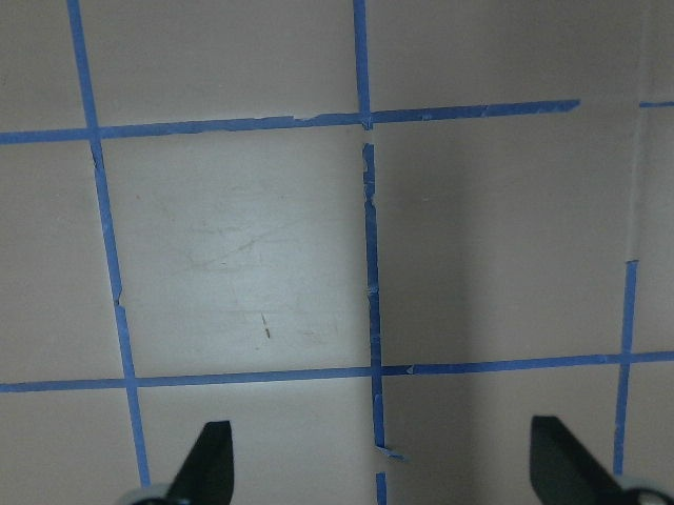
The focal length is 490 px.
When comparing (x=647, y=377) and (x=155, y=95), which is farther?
(x=647, y=377)

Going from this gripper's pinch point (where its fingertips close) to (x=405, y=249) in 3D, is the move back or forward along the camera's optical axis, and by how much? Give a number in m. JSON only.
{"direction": "forward", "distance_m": 0.293}

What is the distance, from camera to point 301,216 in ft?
1.464

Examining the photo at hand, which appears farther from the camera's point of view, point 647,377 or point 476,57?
point 647,377

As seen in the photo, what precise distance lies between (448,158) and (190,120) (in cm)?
23.0

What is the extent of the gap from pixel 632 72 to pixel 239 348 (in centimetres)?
43.2

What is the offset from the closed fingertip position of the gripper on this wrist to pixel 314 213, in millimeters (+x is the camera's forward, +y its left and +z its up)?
(285, 36, 95)

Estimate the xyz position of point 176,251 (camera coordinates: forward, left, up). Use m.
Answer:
(0.453, 0.152, 0.002)

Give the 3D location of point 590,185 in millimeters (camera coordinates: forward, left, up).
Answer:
(440, -225, 62)

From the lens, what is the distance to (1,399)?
0.486m

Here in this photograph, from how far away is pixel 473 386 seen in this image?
482mm

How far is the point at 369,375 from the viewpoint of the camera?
0.480 metres

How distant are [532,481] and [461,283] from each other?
322mm

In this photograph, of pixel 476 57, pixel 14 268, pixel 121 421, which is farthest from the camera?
pixel 121 421

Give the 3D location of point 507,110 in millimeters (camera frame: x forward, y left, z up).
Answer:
(426, -146, 125)

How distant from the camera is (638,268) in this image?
456 mm

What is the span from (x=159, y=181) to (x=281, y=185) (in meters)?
0.110

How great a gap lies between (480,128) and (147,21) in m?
0.298

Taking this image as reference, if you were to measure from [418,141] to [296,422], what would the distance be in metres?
0.298

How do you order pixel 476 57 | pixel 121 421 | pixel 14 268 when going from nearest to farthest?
pixel 476 57 < pixel 14 268 < pixel 121 421

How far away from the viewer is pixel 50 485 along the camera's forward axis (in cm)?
50.7

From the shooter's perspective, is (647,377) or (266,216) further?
(647,377)

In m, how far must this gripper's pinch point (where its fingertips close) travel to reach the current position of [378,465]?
0.378

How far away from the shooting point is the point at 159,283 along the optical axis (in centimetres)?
46.0

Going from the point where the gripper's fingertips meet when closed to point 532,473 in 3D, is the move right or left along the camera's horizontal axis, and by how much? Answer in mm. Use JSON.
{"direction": "right", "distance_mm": 45}

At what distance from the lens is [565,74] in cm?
41.9

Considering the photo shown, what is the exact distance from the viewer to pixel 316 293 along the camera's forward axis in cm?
46.2
